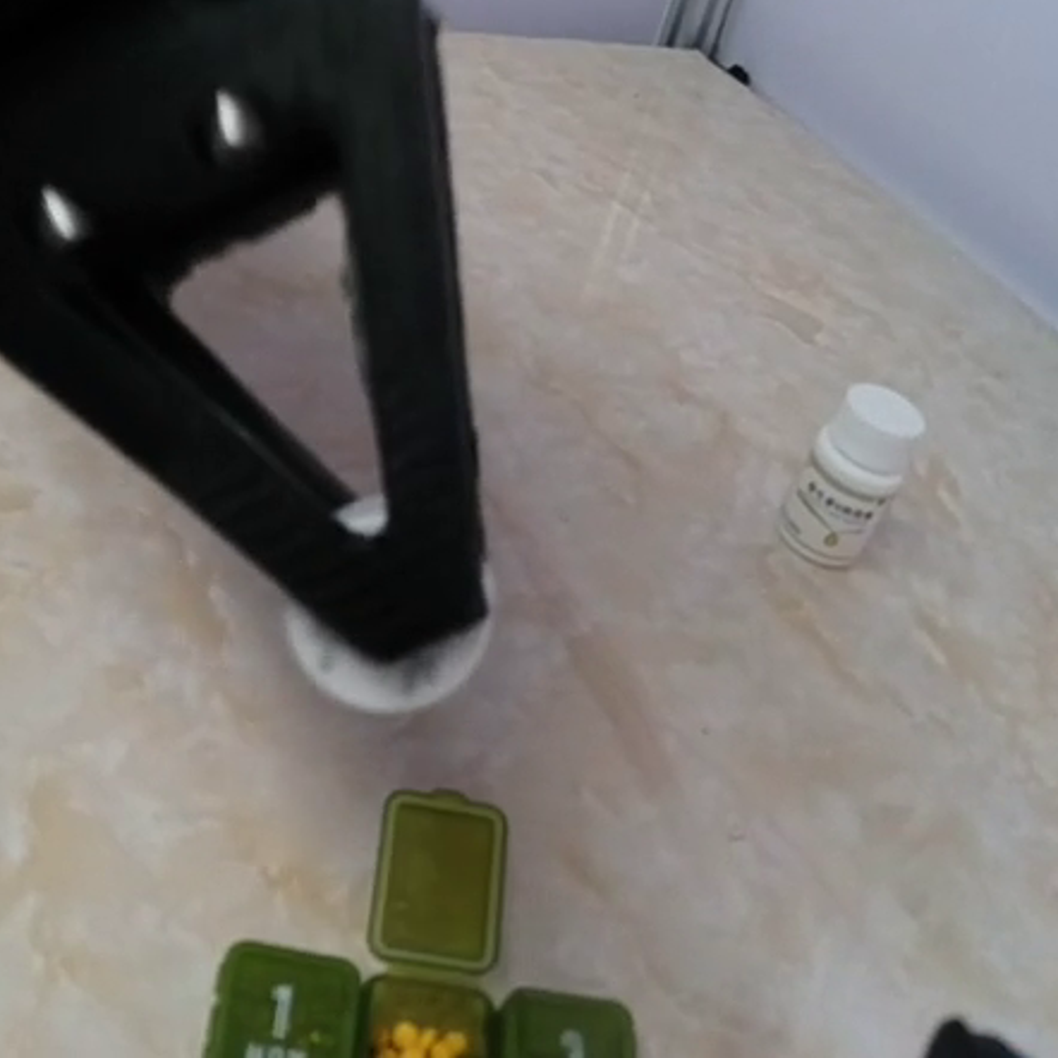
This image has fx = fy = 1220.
How far does the small white bottle extend at its longest, in cm? Leave out the unit.
6.4
Can the hand, opened 1 centimeter, get around the small white bottle?
no
Tell me if the white cap at pixel 879,424 is wider than 1.2 centimeters.
yes
Depth to the small white bottle, please. Report lengths in cm. Leave out the unit.
39.1
the depth at the white cap at pixel 879,424, in cm? Leave out the unit.
38.1
